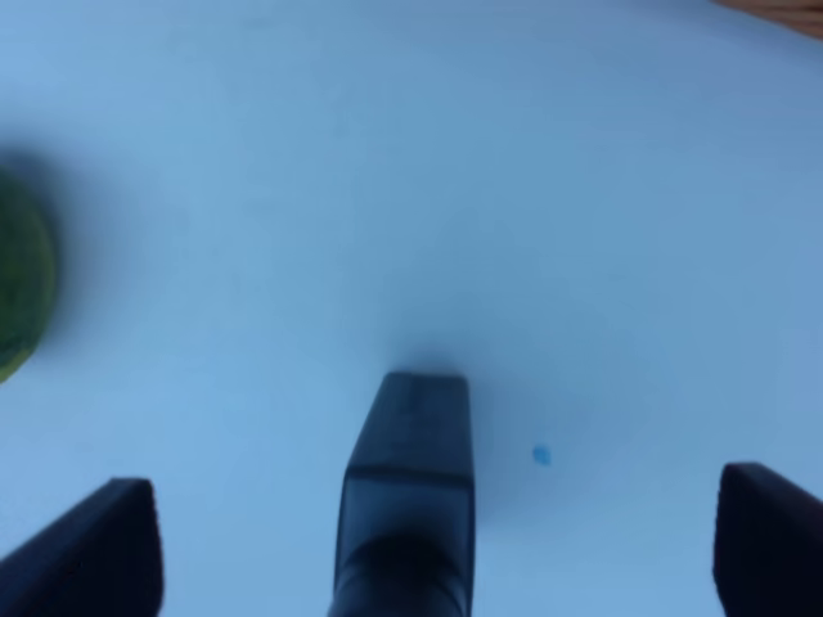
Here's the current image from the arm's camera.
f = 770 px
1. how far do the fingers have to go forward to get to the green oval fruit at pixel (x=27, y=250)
15.4 centimetres
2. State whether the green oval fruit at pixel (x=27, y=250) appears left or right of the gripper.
left
